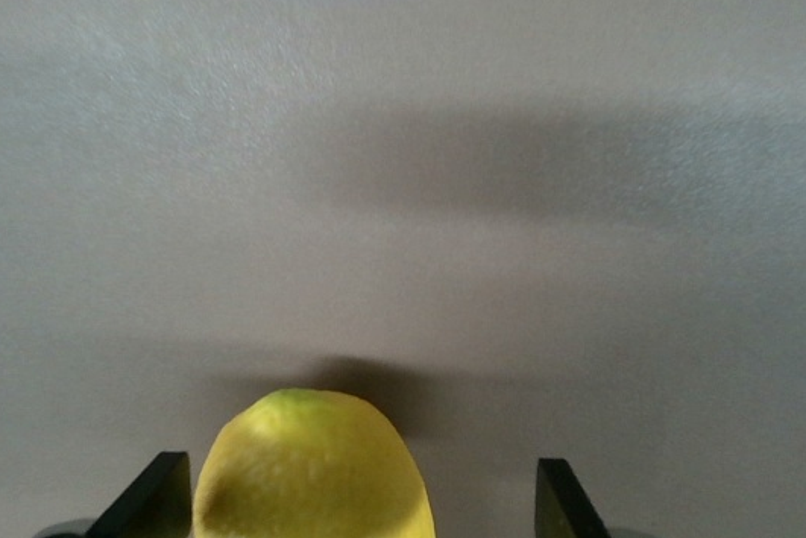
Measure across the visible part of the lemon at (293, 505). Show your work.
True span ≈ 6.0 cm
Edge pixels: (195, 505), (428, 505)
Span in pixels = 428 − 195 = 233 px
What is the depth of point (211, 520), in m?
0.14
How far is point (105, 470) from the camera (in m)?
0.20
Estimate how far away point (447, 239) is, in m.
0.18
